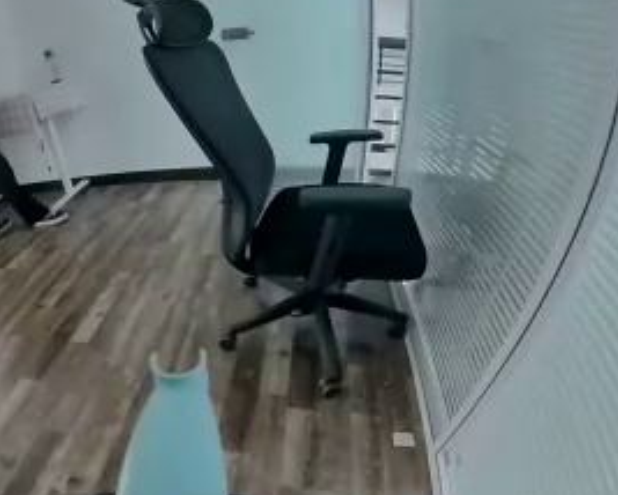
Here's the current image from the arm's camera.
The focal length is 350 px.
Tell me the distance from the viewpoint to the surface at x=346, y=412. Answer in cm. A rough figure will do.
105 cm
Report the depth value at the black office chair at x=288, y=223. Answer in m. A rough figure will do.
1.13 m
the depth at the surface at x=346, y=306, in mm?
1309 mm
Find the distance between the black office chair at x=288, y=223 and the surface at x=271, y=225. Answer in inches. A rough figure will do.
2 in
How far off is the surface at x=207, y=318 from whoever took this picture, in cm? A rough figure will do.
137 cm
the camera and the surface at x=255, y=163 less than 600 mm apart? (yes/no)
No
